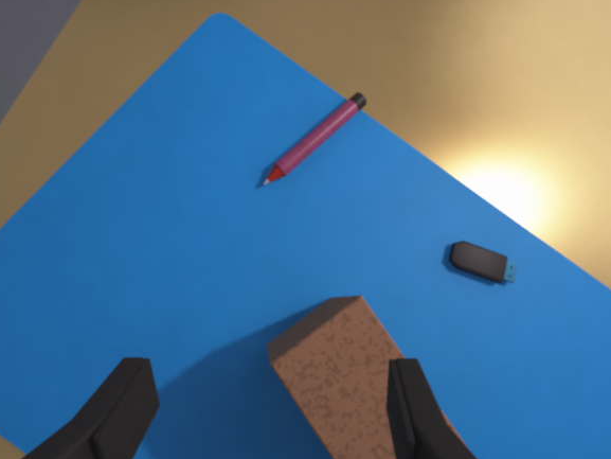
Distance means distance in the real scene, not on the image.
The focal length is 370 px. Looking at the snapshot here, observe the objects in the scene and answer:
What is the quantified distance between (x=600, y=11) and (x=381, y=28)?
216 millimetres

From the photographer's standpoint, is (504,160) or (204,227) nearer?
(204,227)

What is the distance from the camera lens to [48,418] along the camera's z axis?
0.714 ft

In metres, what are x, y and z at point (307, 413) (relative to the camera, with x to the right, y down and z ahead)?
(0.001, 0.079, 0.161)

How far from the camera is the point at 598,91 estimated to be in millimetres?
316

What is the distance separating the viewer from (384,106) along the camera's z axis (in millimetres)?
287

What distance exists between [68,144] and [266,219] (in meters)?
0.142

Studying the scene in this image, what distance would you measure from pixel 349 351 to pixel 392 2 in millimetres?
286

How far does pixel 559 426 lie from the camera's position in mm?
253

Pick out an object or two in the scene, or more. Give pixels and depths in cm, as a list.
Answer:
- plug (482,262): 26.1 cm
- marker (317,137): 25.9 cm
- box (342,383): 16.5 cm

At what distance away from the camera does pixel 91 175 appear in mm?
247

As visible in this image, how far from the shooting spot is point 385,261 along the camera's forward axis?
260mm

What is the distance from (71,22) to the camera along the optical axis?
0.268m

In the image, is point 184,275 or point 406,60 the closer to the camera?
point 184,275

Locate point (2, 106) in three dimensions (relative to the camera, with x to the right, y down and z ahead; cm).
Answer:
(-94.1, -38.2, 116.5)

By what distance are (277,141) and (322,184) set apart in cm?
4.5

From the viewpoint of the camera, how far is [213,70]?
272 mm
